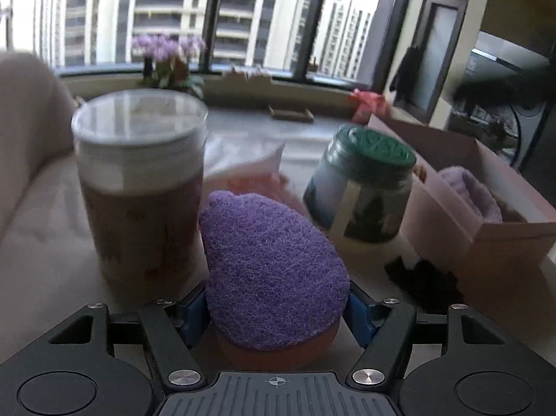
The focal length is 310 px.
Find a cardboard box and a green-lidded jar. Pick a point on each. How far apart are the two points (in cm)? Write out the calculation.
Cardboard box: pixel (440, 225), depth ≈ 25.1 cm
Green-lidded jar: pixel (361, 155), depth ≈ 21.6 cm
Gap across the image ≈ 10.1 cm
Depth gap = 25.1 - 21.6 = 3.5 cm
Straight-line distance = √(gap across the image² + depth gap²) = √(10.1² + 3.5²) = 10.7 cm
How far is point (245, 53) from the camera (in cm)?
211.1
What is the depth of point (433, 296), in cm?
21.2
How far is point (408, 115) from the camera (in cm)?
217.1
